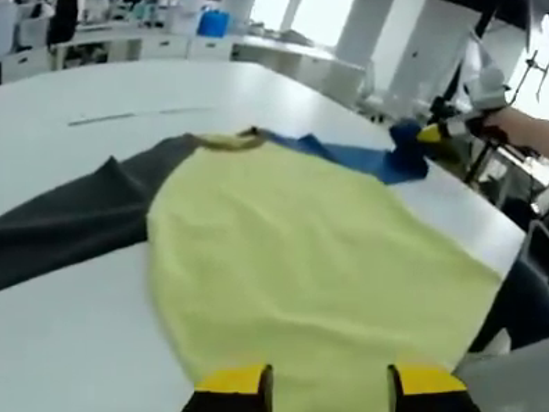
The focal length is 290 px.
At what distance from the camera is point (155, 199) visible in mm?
286

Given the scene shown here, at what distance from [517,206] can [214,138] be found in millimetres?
1867

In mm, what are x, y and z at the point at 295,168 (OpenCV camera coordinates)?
(29, -52, 402)

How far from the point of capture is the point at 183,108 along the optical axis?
531 millimetres

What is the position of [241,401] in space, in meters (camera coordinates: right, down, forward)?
(-0.013, 0.061, 0.078)

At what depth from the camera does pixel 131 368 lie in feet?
0.488

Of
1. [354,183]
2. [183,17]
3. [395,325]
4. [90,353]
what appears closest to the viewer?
[90,353]

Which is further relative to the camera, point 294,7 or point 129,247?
point 294,7

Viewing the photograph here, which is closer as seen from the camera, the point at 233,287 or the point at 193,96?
the point at 233,287

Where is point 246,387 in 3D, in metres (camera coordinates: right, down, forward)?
(-0.012, 0.061, 0.086)

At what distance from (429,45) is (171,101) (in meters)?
4.612

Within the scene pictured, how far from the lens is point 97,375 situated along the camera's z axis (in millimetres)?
138

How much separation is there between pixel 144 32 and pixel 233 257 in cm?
278.0

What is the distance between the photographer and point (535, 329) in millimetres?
529

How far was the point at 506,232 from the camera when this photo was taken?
43.2 cm

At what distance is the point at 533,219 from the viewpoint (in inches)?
48.27

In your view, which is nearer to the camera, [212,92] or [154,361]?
[154,361]

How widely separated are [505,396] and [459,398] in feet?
0.447

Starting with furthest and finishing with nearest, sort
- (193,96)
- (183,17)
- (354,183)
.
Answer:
(183,17), (193,96), (354,183)

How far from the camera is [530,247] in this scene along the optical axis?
1.118 m

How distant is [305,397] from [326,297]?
0.295 ft

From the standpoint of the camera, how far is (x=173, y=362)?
0.160 metres

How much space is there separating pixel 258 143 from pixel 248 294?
0.281 m
